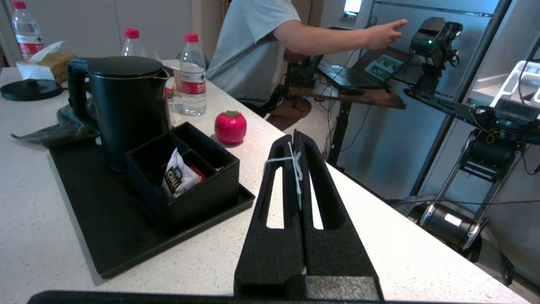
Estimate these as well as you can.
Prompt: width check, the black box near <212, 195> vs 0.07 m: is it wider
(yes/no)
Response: Yes

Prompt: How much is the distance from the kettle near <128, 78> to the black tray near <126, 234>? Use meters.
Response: Roughly 0.238 m

